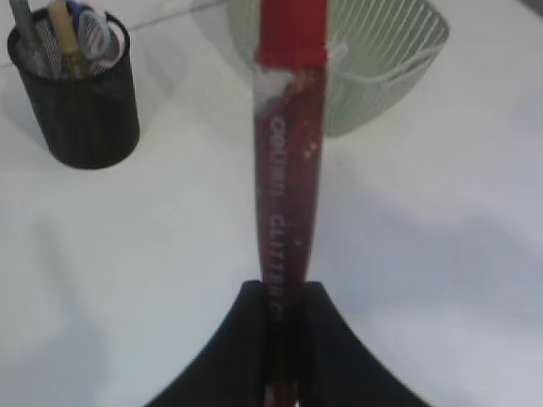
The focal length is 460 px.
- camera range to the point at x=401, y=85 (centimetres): 42
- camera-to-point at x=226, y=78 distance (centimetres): 49
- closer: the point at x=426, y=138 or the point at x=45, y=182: point at x=45, y=182
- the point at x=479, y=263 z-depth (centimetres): 42
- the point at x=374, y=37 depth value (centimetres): 52
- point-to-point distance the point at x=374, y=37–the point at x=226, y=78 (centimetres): 17
